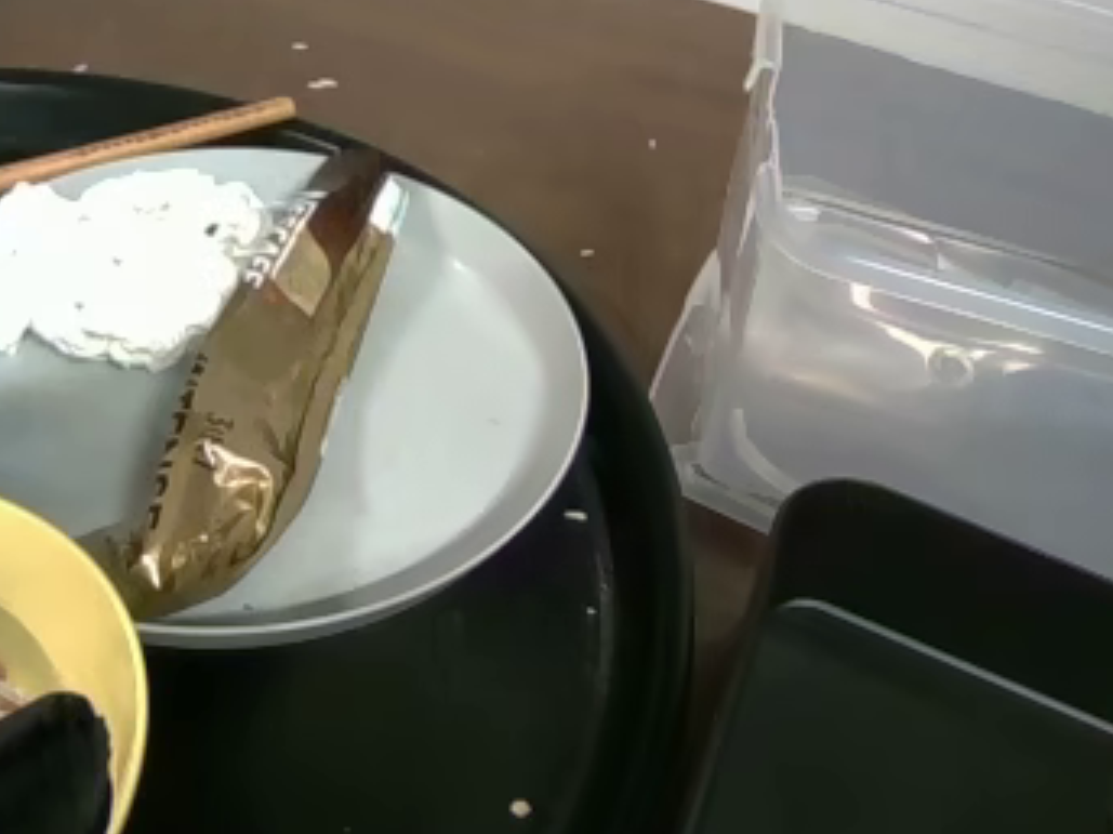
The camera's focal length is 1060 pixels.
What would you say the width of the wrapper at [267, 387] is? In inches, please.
approximately 1.4 inches
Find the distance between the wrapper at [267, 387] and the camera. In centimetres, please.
approximately 26.6 centimetres
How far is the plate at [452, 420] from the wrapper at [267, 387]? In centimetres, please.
approximately 6.0 centimetres
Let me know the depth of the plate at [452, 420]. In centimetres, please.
approximately 30.8 centimetres
